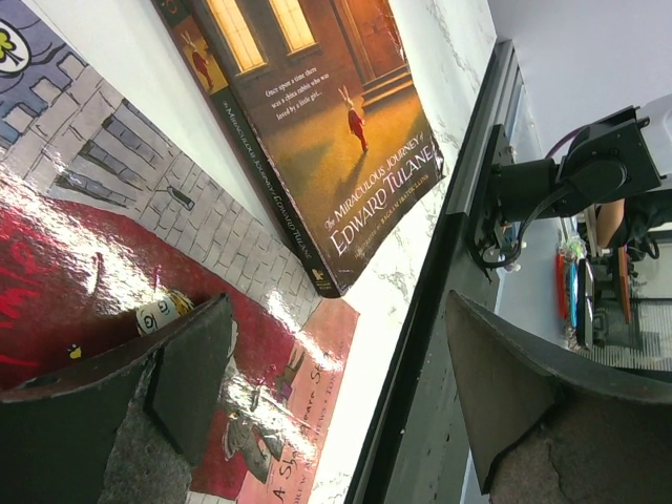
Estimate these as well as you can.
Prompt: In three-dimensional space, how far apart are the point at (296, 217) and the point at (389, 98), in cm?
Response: 10.0 cm.

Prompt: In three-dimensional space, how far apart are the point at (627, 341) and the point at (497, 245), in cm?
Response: 423.0 cm.

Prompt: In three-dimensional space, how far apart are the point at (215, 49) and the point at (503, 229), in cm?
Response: 38.7 cm.

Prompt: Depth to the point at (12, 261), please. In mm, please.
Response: 104 mm.

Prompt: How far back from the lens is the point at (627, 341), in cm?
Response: 375.5 cm.

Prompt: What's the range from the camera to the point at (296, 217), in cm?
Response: 17.9 cm.

